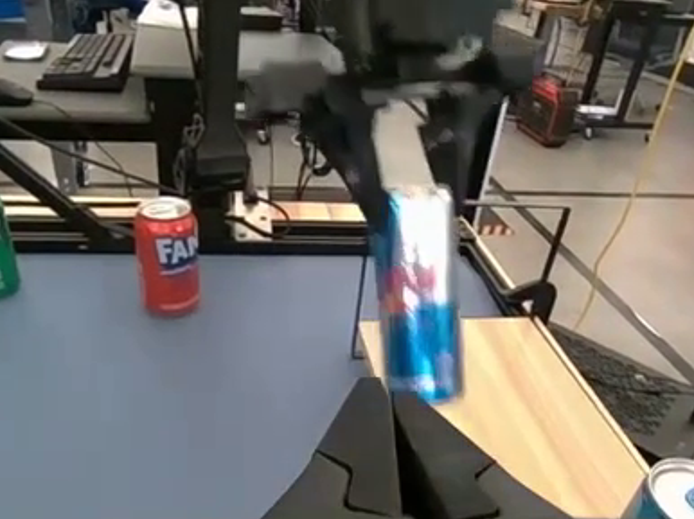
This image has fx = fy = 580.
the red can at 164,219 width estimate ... 6 centimeters
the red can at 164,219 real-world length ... 13 centimeters
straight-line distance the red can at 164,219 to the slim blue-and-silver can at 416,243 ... 34 centimeters
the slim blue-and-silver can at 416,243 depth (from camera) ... 35 centimeters
